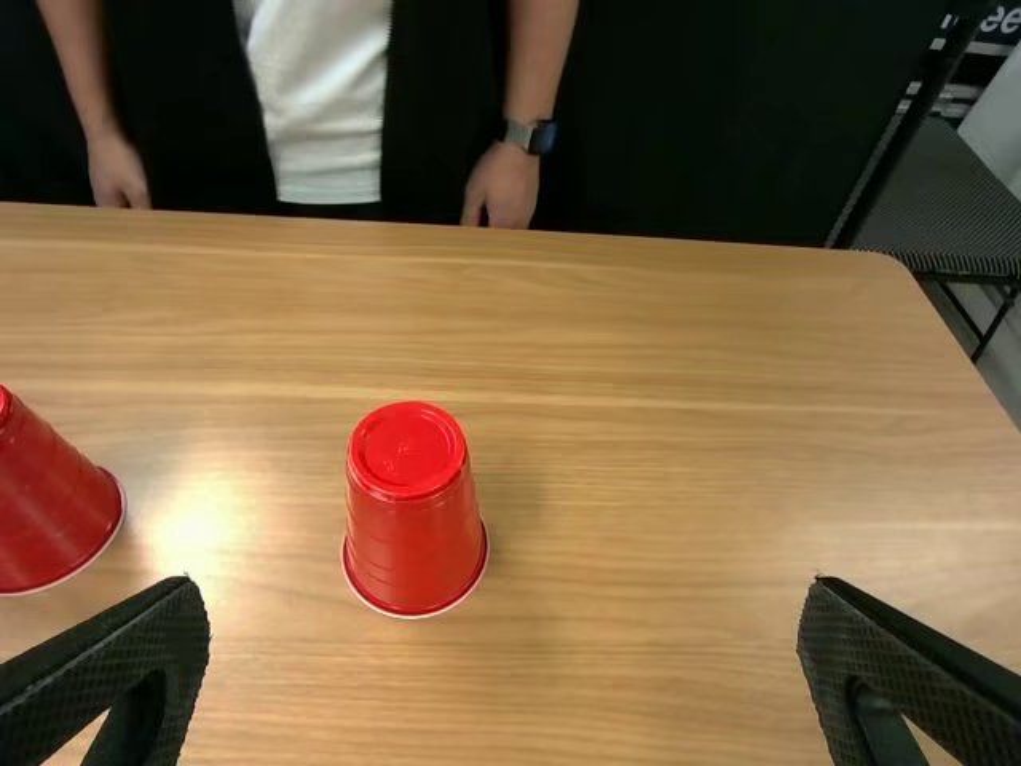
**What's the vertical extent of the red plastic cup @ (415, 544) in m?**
0.115 m

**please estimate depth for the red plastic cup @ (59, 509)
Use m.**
0.365 m

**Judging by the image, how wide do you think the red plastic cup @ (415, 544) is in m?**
0.071 m

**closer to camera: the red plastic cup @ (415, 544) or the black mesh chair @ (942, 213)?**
the red plastic cup

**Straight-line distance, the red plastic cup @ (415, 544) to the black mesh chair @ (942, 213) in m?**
1.921 m

